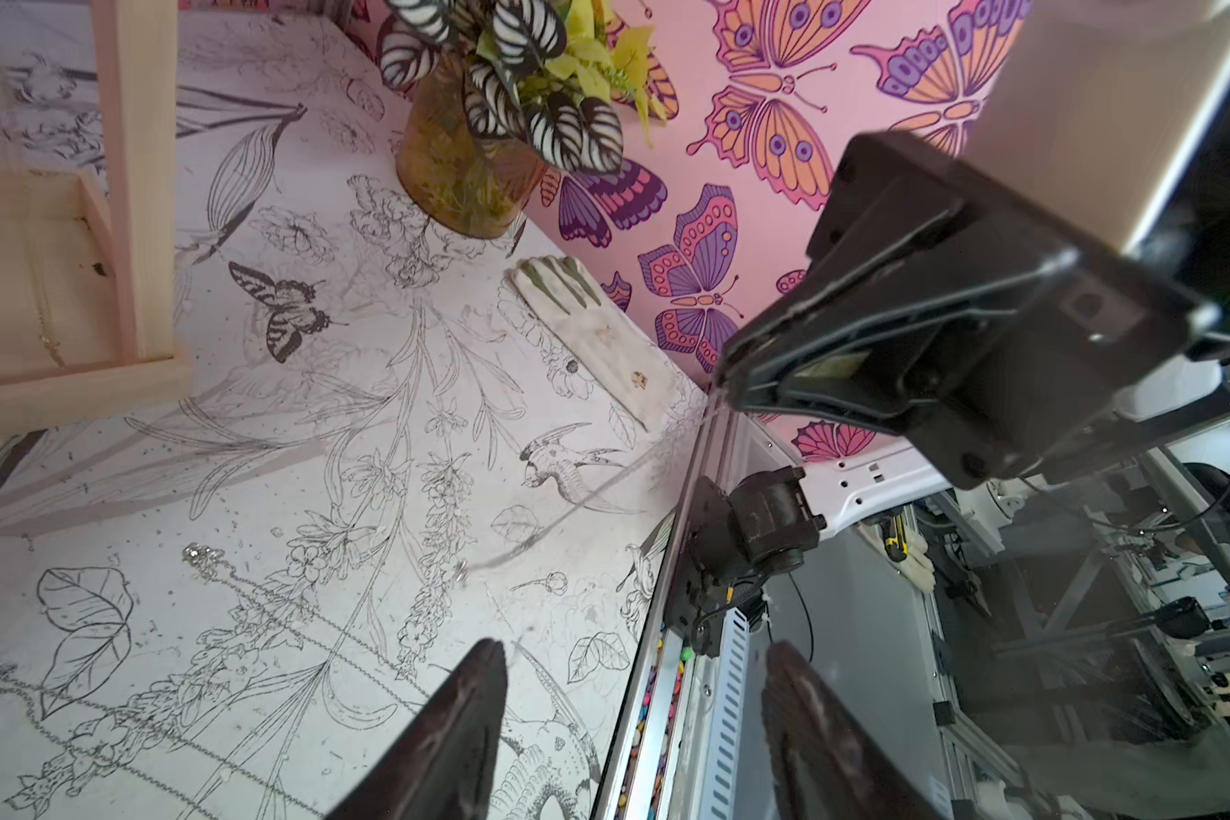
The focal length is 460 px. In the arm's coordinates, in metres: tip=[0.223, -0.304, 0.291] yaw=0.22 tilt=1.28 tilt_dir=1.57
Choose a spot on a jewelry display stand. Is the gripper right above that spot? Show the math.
Jewelry display stand: at (89, 356)
Going straight down, the gripper lands at: (339, 786)
Error right in the picture ~ -0.220 m
Error up in the picture ~ 0.185 m
Picture right, in the arm's axes = (cos(yaw), sin(yaw)) = (cos(0.22), sin(0.22)) = (0.976, 0.218)
Picture up, in the arm's axes = (-sin(yaw), cos(yaw)) = (-0.218, 0.976)
Move = error right * picture right + error up * picture up = -0.220 * (0.976, 0.218) + 0.185 * (-0.218, 0.976) = (-0.255, 0.133) m
New position = tip + move = (0.223, -0.304) + (-0.255, 0.133) = (-0.032, -0.171) m
Length of the move = sqrt((-0.255)**2 + 0.133**2) = 0.288 m
Lined up (within 0.02 m)? 0.288 >= 0.02, so no
